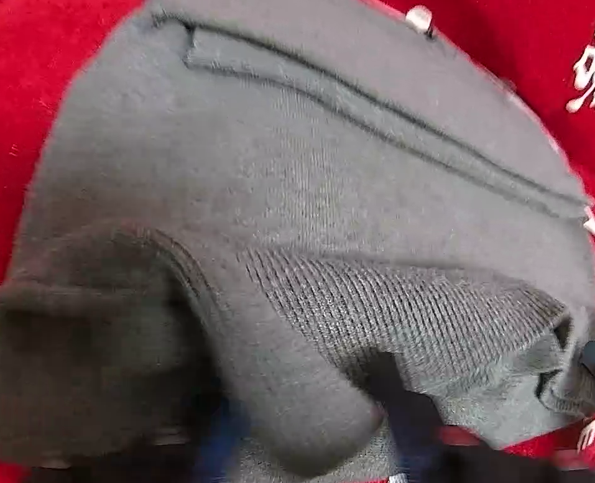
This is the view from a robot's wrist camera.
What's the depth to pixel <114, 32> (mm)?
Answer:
142 mm
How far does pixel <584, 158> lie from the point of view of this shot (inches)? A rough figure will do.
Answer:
23 in
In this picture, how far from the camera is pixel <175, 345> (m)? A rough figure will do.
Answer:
0.10 m
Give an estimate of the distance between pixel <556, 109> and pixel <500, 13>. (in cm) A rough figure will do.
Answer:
22 cm
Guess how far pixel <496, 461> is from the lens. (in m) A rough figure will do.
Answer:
0.06 m
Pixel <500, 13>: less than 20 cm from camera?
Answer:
No
